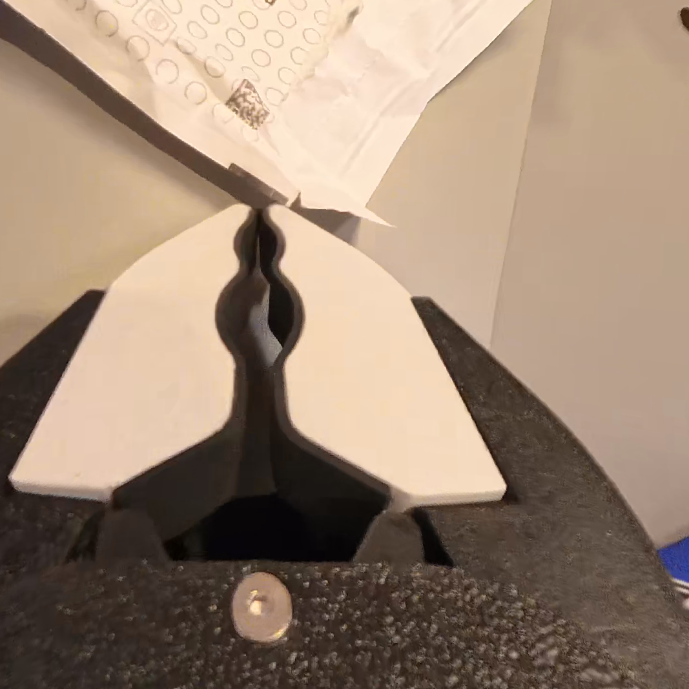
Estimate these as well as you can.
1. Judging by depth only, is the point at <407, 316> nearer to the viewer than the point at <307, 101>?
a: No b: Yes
b
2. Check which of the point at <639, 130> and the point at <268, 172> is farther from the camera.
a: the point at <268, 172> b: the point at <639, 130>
b
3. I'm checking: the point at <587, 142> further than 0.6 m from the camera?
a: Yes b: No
b
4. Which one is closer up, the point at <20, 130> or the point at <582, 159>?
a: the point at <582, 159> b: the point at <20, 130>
b
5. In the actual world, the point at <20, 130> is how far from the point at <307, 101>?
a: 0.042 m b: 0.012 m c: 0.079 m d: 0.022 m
c
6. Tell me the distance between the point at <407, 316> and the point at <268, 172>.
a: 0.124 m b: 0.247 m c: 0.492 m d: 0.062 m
d
